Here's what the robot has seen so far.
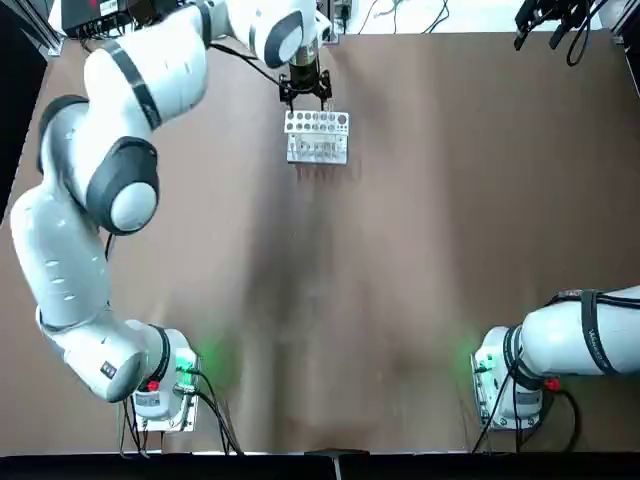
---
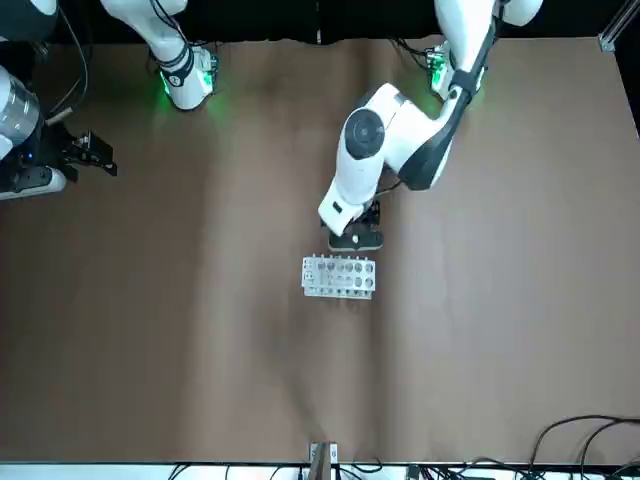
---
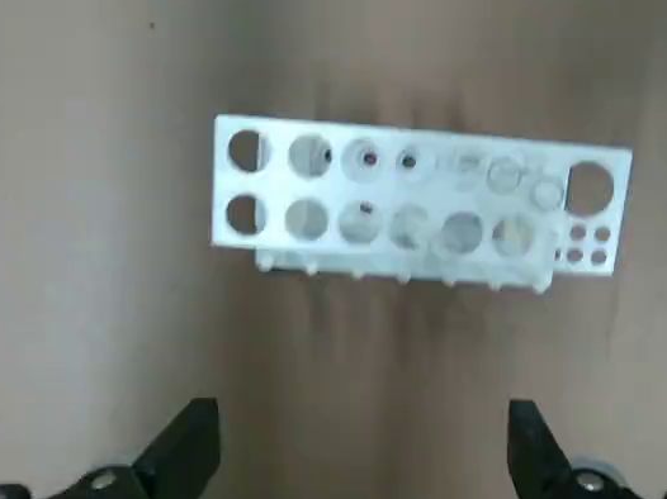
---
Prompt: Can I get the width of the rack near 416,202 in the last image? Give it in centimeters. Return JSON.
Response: {"estimate_cm": 8.3}

